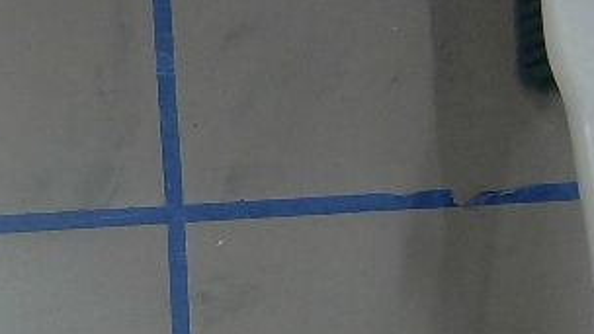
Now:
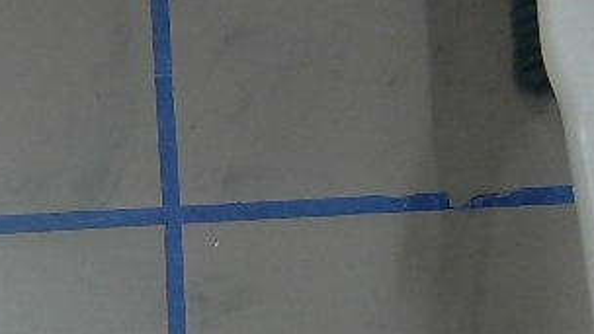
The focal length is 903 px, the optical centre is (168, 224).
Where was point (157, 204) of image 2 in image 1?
[160, 203]
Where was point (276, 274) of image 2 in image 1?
[280, 272]
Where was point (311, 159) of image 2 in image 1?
[314, 156]
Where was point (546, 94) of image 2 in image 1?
[550, 91]
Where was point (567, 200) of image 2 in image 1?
[572, 196]
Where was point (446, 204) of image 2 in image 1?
[450, 201]
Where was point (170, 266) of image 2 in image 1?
[174, 265]
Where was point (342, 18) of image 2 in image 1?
[345, 15]
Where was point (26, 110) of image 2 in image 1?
[28, 109]
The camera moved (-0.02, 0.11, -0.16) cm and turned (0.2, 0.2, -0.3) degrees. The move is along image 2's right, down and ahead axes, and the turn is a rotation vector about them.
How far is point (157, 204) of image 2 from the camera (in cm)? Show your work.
Same point in image 1: (160, 203)
Lens distortion: small
With the camera's turn undone = (160, 203) rotated by (-0.2, -0.2, 0.3) degrees = (157, 206)
Shift in y = 206 - 204 = 2 px, too small to triangulate
Estimated depth ≈ 49.9 cm
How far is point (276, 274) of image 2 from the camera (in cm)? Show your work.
Same point in image 1: (280, 272)
Lens distortion: small
With the camera's turn undone = (280, 272) rotated by (-0.2, -0.2, 0.3) degrees = (277, 276)
Shift in y = 276 - 274 = 2 px, too small to triangulate
Estimated depth ≈ 50.1 cm
